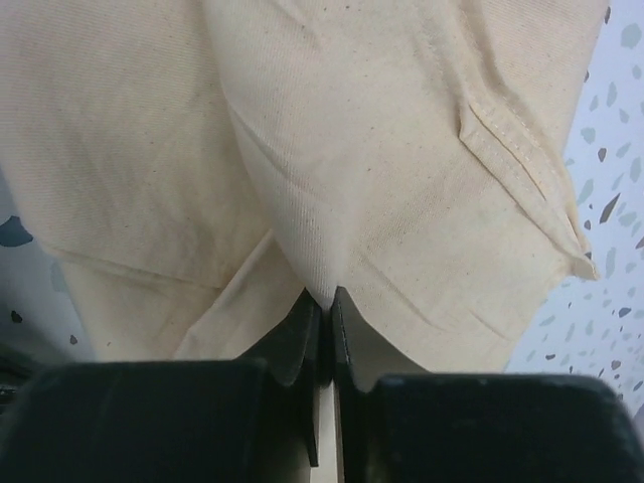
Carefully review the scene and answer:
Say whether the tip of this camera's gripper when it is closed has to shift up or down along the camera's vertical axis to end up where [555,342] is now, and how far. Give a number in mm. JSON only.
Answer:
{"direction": "down", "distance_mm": 68}

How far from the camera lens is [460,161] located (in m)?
0.163

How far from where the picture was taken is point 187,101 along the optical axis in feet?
0.400

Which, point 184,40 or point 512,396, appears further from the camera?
point 184,40

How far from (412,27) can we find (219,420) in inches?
5.62

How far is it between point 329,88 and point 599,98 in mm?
228

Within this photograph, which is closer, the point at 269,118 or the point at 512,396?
the point at 512,396

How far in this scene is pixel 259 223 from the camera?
15.2 centimetres

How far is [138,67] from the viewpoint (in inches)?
4.32

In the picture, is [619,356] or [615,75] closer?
[615,75]

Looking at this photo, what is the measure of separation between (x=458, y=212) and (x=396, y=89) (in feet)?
0.191

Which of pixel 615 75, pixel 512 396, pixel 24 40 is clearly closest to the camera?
pixel 512 396

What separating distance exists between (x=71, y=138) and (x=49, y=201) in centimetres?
1.8

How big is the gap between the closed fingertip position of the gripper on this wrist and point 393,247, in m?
0.035

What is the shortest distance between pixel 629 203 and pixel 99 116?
376 mm

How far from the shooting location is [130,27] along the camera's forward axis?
4.11 inches

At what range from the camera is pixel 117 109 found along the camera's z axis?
11.0 centimetres

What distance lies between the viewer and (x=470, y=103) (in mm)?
155

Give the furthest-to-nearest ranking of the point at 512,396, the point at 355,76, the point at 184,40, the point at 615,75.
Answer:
the point at 615,75 > the point at 355,76 > the point at 184,40 > the point at 512,396

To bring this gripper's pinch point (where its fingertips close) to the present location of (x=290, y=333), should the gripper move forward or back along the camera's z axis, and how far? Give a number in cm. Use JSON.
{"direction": "back", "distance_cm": 5.3}

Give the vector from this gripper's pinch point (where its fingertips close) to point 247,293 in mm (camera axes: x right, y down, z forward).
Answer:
(-31, 0, 4)

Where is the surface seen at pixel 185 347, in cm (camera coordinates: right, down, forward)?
(-5.5, 3.8, 15.0)

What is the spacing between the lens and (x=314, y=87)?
0.422ft

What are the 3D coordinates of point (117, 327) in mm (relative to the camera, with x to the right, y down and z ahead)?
(-76, 29, 141)

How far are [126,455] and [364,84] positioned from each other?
134mm

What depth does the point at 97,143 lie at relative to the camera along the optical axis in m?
0.109

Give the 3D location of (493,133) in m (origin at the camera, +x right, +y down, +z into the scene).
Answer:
(0.068, -0.047, 0.163)
